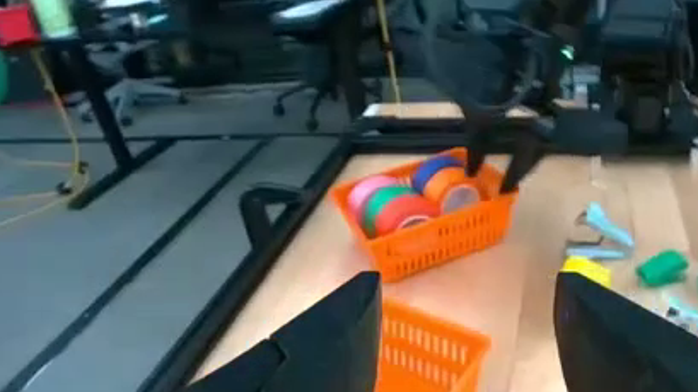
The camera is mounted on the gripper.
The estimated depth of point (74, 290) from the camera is 83.8 inches.
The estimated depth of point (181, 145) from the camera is 127.5 inches.
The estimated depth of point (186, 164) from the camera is 117.2 inches.
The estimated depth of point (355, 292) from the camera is 3.7 inches.
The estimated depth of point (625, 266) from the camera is 17.8 inches.
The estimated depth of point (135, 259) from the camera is 87.9 inches.
